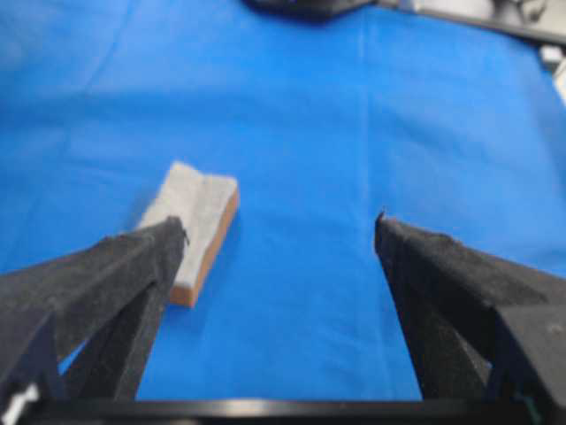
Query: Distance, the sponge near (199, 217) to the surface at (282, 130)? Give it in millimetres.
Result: Somewhere around 162 millimetres.
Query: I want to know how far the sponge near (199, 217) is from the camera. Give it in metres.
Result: Depth: 0.408 metres.
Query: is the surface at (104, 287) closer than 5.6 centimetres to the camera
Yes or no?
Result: no
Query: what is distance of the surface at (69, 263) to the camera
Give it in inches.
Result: I'd say 4.6 inches.
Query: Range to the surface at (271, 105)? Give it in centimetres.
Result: Somewhere near 55.6 centimetres.
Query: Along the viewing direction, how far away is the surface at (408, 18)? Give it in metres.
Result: The camera is 0.719 metres from the surface at (408, 18).
